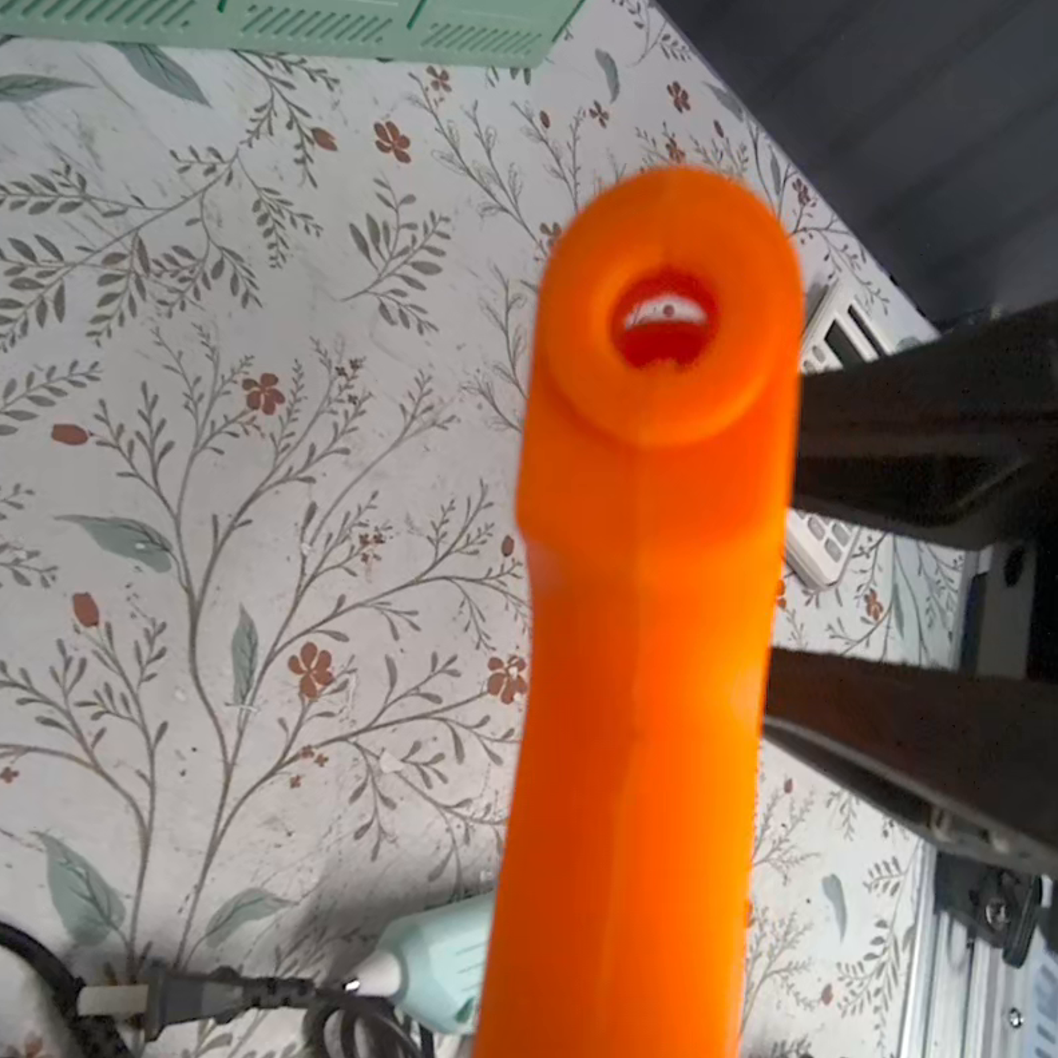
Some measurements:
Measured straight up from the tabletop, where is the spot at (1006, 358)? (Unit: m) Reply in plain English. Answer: Its height is 0.214 m.
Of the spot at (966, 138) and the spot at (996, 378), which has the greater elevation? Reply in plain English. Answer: It's the spot at (996, 378).
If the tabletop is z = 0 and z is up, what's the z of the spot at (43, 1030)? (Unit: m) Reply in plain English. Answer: Its height is 0.000 m.
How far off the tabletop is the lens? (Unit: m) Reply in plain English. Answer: It's 0.271 m up.
